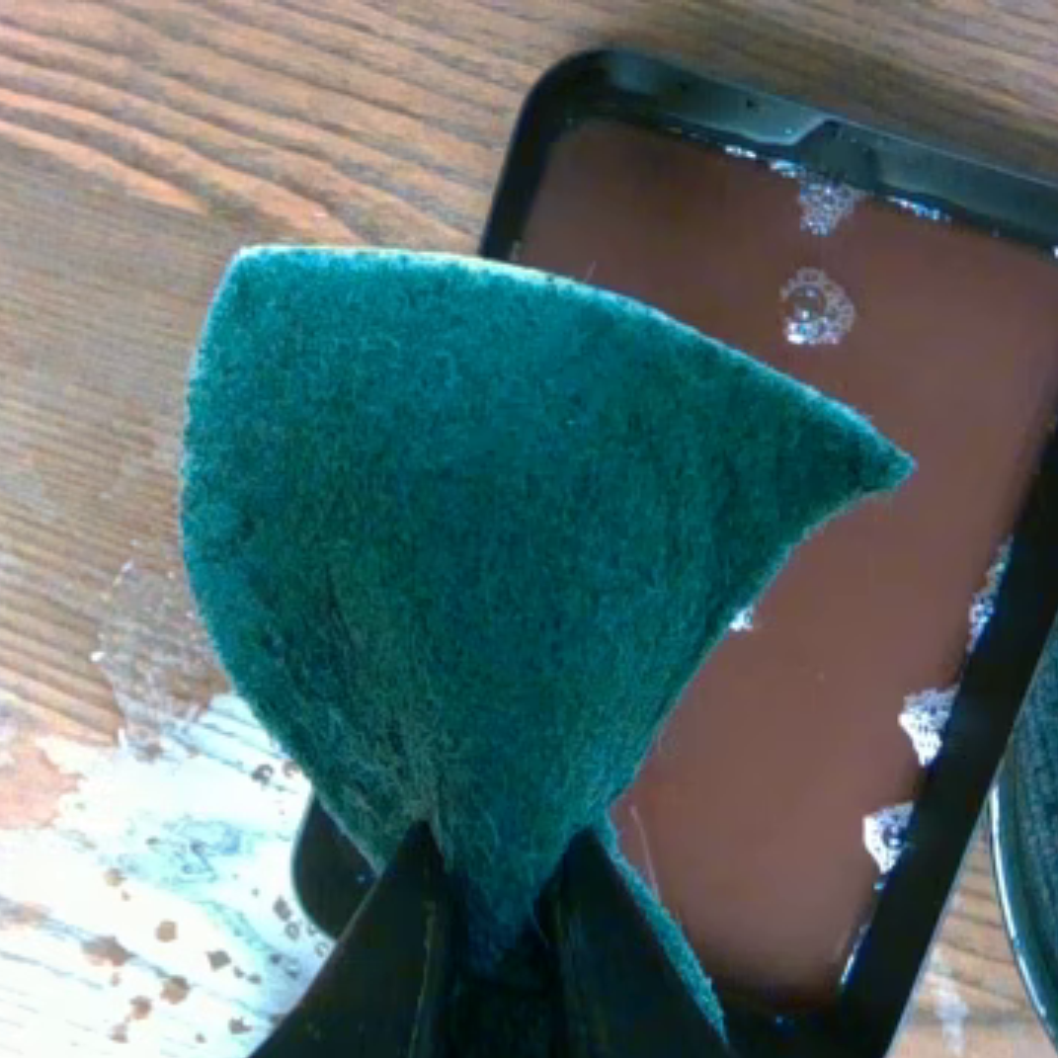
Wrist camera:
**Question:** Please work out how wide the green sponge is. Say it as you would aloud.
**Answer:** six centimetres

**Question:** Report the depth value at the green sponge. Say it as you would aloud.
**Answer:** nine centimetres

